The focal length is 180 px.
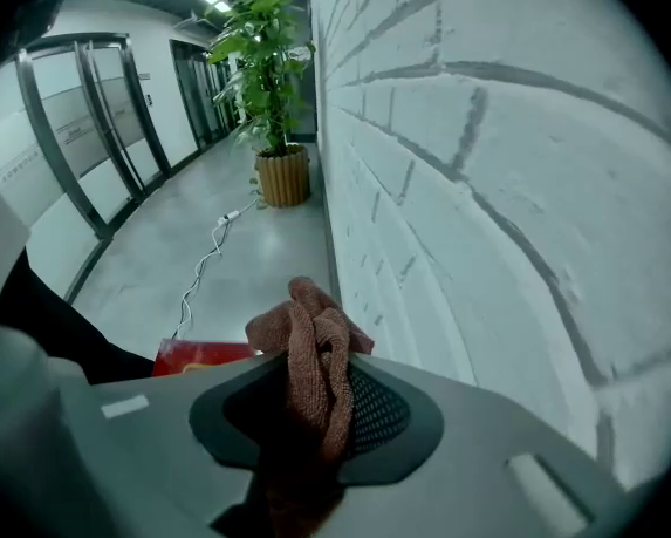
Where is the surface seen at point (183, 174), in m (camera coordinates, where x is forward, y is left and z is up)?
(2.070, 2.404, 1.556)

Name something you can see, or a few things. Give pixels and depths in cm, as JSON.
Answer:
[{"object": "brownish-red cloth", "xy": [305, 318], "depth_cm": 10.5}]

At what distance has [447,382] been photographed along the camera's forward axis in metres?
0.07

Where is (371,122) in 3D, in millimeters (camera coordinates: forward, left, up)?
(204, -53, 202)

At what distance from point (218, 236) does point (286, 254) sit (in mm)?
561

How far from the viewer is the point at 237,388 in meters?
0.06

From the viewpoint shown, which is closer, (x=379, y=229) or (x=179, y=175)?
(x=379, y=229)

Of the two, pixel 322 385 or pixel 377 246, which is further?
pixel 377 246

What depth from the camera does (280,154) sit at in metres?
1.07

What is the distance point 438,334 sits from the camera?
0.11 m

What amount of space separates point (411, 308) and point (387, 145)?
0.17 m

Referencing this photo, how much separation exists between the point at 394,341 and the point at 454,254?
134mm

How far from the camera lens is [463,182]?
84 millimetres

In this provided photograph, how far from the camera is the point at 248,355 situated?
11.4 cm

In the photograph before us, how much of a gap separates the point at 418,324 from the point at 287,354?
0.11 m

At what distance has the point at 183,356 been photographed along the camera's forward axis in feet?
0.35

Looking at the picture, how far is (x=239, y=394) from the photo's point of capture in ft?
0.19

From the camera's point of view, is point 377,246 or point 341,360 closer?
point 341,360
